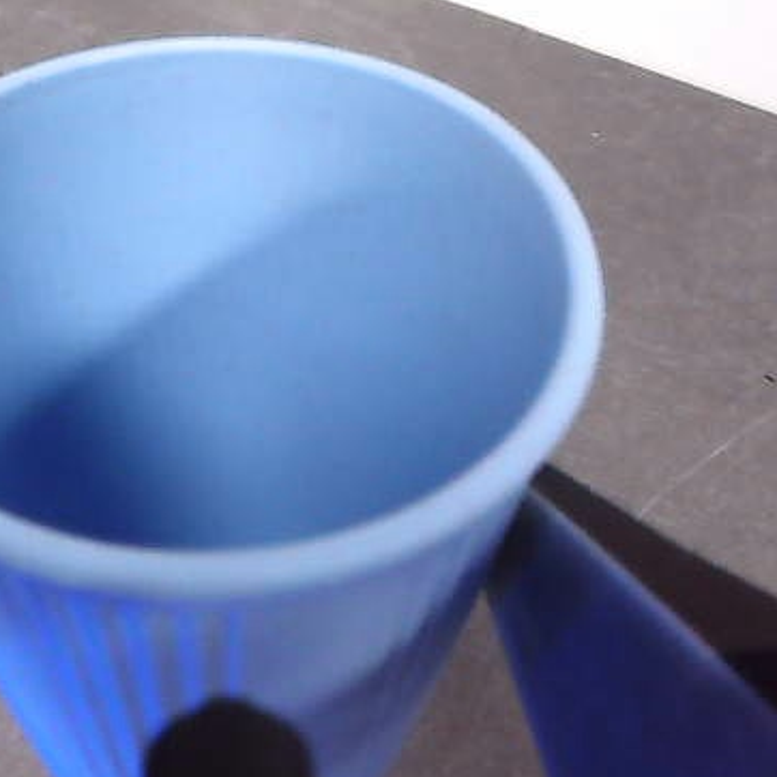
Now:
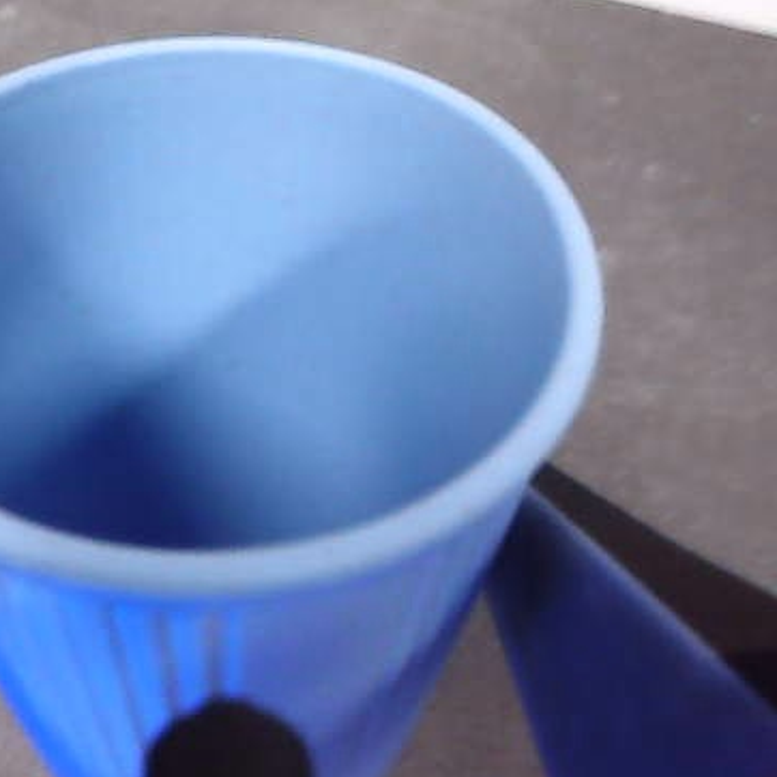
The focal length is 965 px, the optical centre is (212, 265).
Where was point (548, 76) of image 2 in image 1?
hidden
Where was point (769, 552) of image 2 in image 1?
hidden
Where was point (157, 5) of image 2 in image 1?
out of view
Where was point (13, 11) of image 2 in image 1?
out of view
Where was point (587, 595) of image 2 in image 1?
on the gripper
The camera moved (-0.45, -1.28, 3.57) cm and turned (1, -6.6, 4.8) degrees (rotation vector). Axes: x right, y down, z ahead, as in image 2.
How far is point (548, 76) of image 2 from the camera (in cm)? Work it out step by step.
Match in image 1: hidden, so can't triangulate
Depth by eye ≈ 63.1 cm
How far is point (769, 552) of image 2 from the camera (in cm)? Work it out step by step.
Match in image 1: hidden, so can't triangulate
Depth by eye ≈ 39.6 cm
